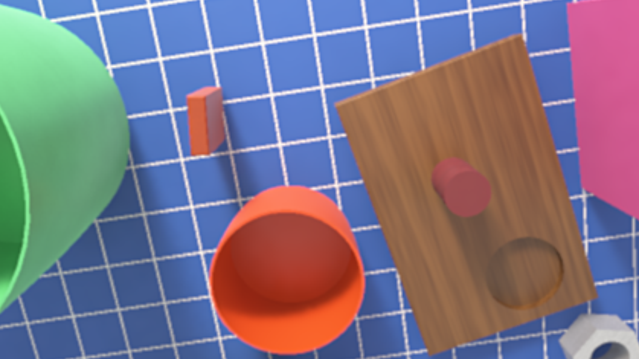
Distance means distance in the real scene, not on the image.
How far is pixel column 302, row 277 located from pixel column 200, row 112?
0.125 m.
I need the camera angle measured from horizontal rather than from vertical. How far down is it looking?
76 degrees.
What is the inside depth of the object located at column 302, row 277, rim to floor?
0.052 m.
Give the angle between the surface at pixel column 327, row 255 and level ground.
0 degrees.
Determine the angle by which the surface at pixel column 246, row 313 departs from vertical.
2 degrees.
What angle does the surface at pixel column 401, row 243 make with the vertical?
90 degrees.
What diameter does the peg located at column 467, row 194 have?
0.024 m.
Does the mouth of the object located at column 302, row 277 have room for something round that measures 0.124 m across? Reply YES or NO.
NO.
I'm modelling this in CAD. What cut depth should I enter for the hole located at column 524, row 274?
0.006 m.
